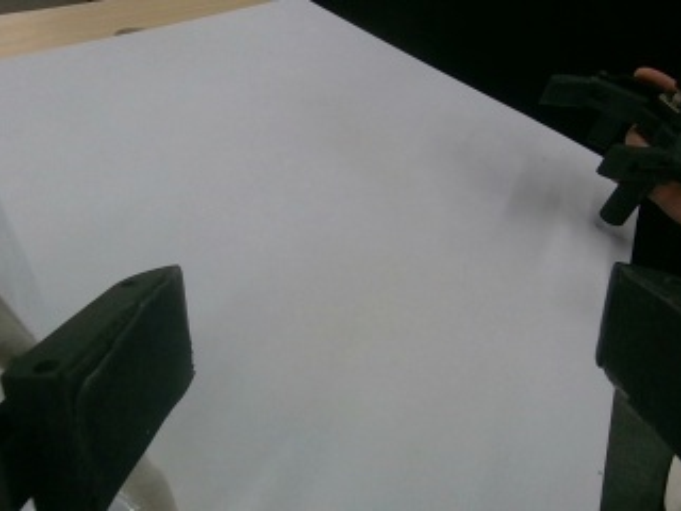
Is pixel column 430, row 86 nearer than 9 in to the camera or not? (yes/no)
No
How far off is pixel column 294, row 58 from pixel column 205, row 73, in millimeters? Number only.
111
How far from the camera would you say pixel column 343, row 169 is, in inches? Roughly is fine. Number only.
15
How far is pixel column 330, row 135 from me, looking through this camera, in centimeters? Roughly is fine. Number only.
41
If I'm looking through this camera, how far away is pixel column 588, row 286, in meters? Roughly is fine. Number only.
0.37
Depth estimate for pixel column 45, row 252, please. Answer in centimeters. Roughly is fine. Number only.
25
